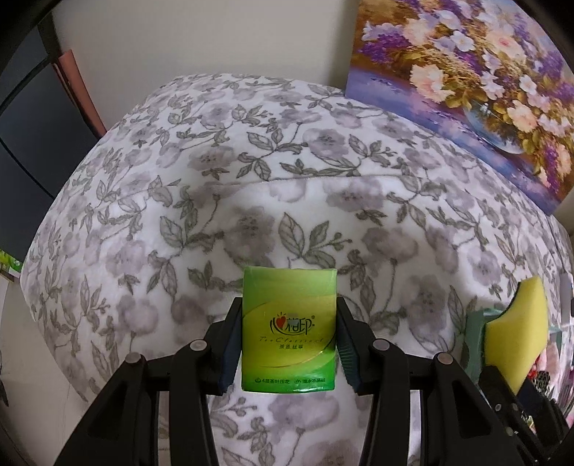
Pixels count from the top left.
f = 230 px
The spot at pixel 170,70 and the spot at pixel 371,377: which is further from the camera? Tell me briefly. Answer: It would be the spot at pixel 170,70.
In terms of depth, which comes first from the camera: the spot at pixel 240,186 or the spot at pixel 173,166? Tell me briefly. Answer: The spot at pixel 240,186 is nearer the lens.
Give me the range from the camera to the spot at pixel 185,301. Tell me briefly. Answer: 208mm, roughly.
